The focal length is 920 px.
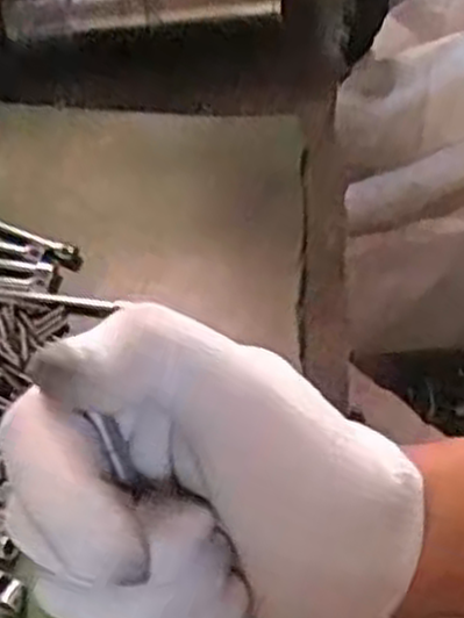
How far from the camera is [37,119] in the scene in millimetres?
390

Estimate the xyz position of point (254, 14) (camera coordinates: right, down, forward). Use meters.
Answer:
(0.010, -0.128, 0.408)

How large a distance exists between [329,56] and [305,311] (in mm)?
140

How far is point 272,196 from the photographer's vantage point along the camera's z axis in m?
0.369

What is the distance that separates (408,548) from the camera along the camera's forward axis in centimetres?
23.4

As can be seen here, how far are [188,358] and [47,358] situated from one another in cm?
3.3

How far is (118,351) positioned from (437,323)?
0.656 meters

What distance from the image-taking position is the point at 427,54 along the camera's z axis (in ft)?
1.956

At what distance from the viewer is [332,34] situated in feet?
1.396

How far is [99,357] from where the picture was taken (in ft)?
0.684

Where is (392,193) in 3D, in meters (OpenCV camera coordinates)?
(0.099, -0.071, 0.567)

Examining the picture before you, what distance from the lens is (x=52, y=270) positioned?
13.81 inches

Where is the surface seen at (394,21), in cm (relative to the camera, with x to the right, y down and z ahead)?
(11.4, -20.0, 65.1)

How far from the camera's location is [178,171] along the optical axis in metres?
0.379

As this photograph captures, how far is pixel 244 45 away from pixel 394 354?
487mm

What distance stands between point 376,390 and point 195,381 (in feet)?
1.355

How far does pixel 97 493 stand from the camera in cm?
20.3
